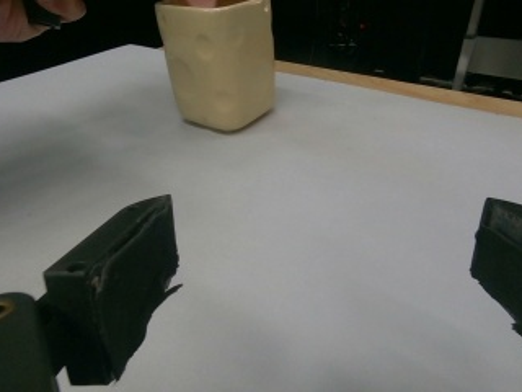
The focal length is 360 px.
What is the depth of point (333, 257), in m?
0.214
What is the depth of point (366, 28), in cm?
180.3
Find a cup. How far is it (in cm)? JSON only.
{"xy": [217, 64], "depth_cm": 29.7}
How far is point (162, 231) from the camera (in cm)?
8.5
